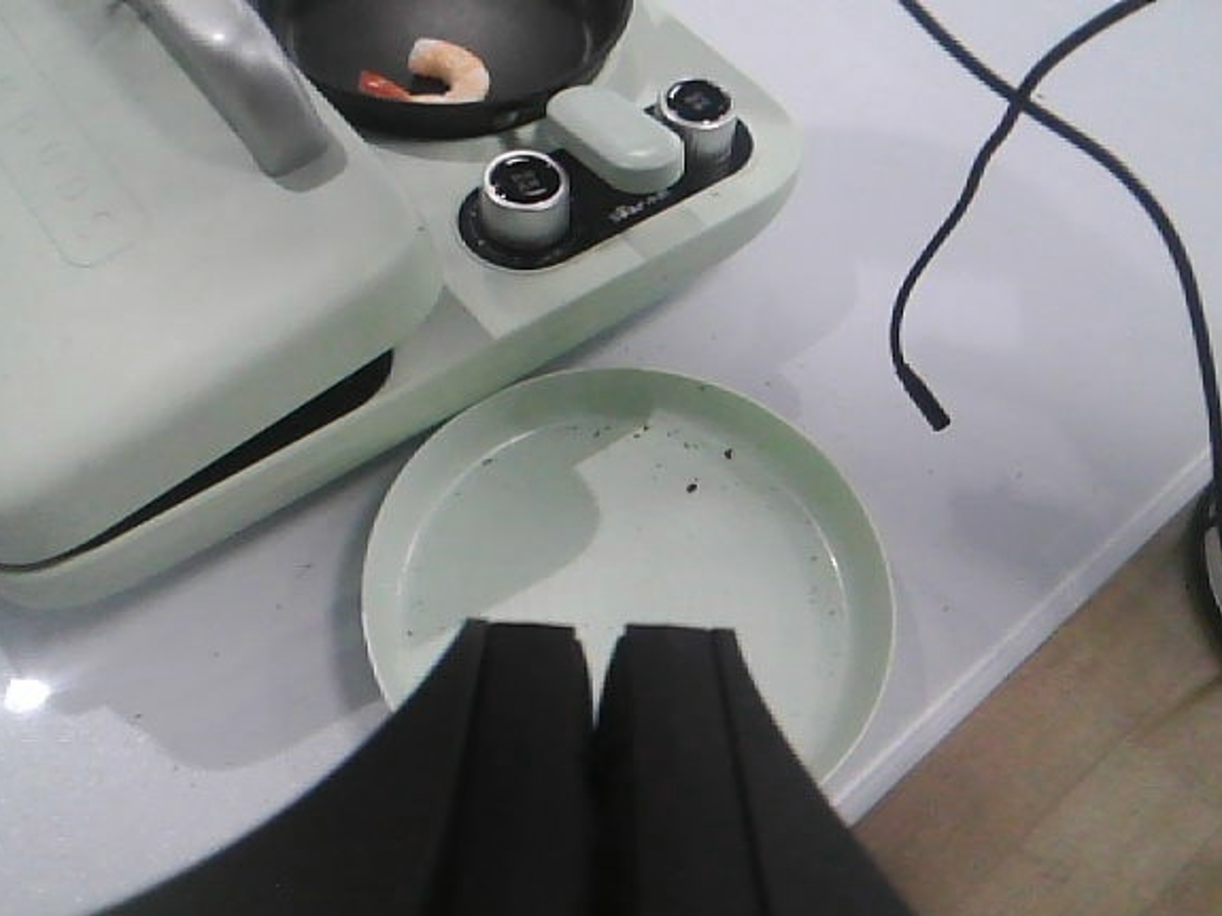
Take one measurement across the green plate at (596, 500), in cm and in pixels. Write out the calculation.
Real size ≈ 18.5 cm
Edge pixels: (380, 514), (891, 601)
Apparent size = √((891 - 380)² + (601 - 514)²) = 518 px
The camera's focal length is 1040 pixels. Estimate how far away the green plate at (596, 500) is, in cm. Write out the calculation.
Distance from the camera = focal length × real size / apparent size = 1040 × 18.5 / 518 = 37.1 cm
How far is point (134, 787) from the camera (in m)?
0.336
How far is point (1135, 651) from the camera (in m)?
1.243
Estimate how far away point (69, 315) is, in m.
0.303
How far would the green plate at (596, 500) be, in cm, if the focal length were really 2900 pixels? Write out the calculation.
Distance from the camera = focal length × real size / apparent size = 2900 × 18.5 / 518 = 103.6 cm
